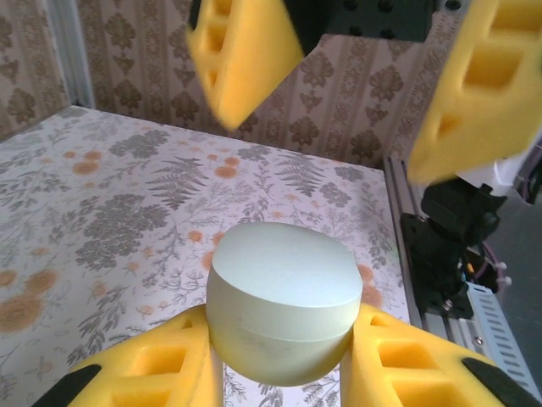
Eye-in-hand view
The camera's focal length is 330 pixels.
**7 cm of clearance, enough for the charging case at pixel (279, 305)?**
yes

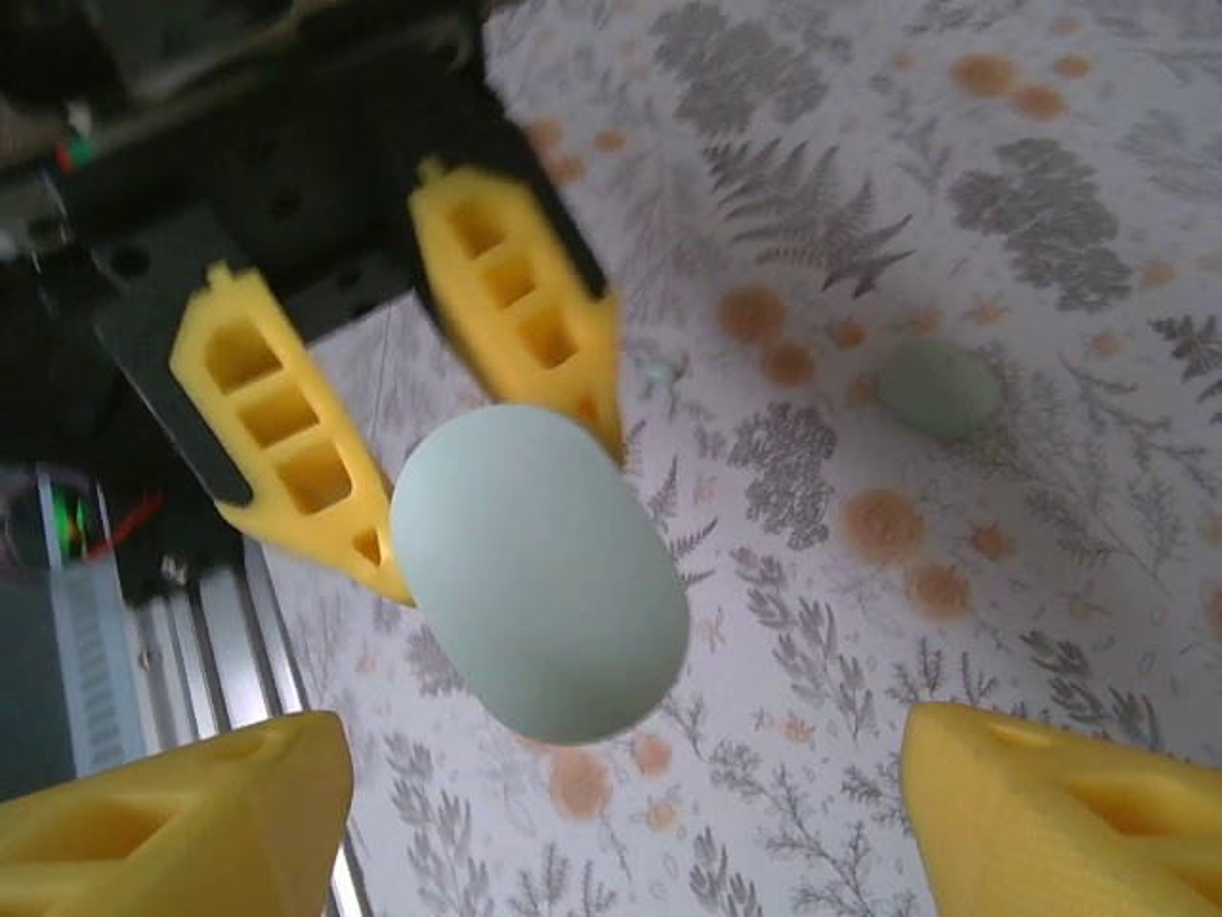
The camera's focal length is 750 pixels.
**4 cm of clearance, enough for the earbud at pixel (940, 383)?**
no

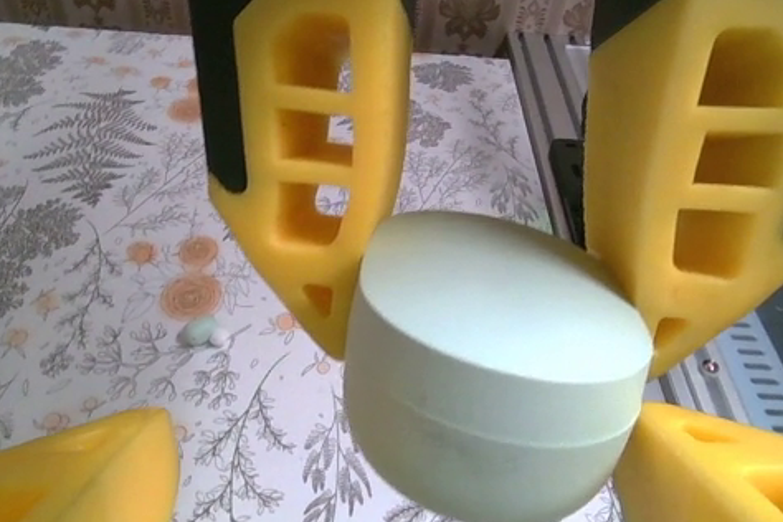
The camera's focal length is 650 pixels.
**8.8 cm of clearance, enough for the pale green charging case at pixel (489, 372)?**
yes

